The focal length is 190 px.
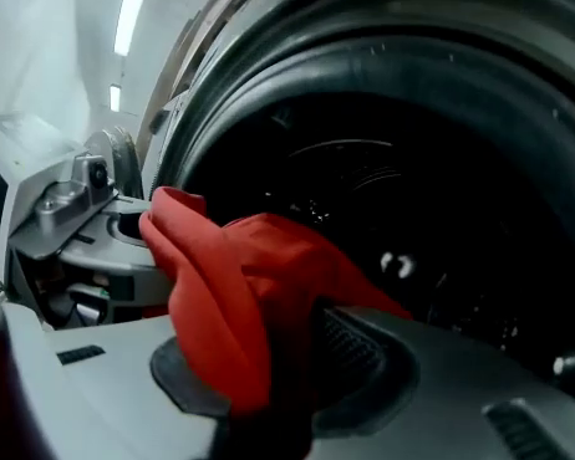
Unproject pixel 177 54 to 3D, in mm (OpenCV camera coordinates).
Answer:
(-990, -1524, 1086)

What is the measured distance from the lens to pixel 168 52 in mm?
1049

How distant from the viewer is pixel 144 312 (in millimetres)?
91

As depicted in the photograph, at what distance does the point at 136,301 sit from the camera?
83 mm

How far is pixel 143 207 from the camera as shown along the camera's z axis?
12.8 centimetres

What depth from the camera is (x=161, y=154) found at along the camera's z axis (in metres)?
0.60

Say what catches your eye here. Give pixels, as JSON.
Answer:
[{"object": "drum", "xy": [430, 254]}]

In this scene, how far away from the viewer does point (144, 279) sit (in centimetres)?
8.3

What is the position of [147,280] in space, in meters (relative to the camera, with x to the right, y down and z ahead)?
(-0.072, 0.028, 0.084)

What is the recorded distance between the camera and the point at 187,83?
1070 millimetres

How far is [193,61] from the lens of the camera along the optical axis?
927mm
